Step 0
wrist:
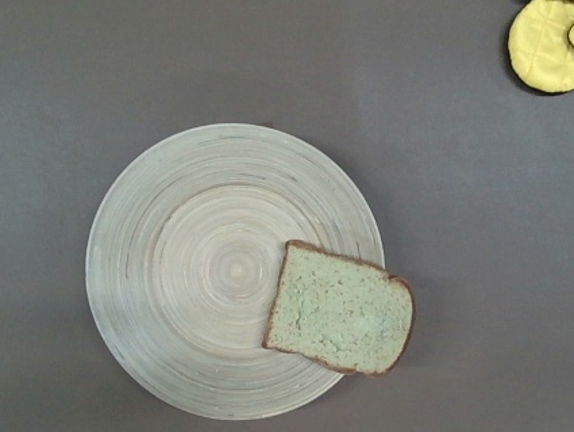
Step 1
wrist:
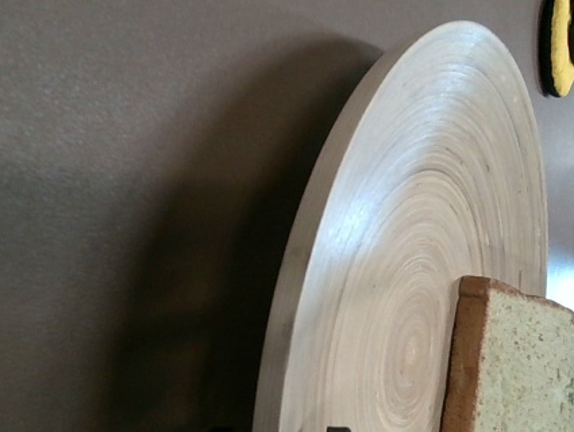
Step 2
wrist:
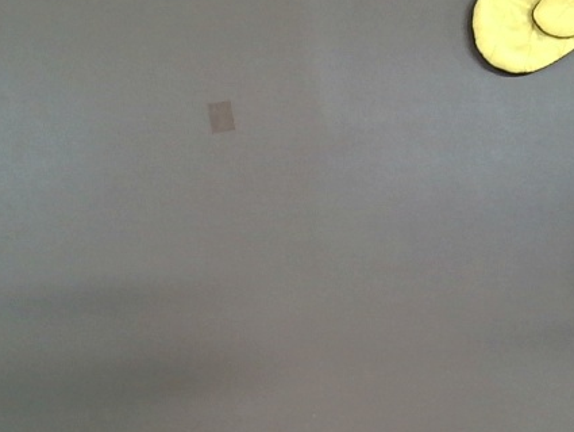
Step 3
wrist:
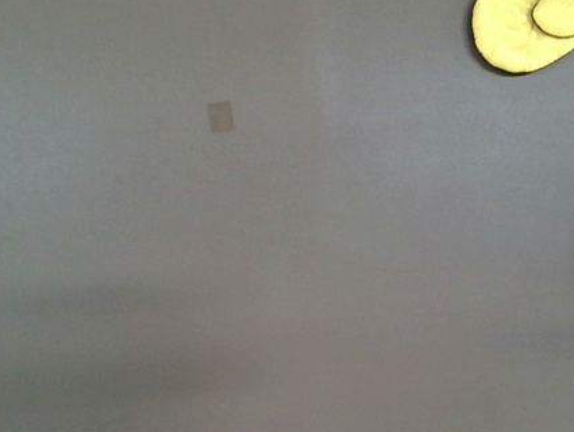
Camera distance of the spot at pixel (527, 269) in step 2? It's about 55.1 centimeters away.
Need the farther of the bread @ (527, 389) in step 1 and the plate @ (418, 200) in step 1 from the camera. That's the bread.
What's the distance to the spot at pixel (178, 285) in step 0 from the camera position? 56.2 centimeters.
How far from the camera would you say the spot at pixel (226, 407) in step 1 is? 17.0 centimeters or so.
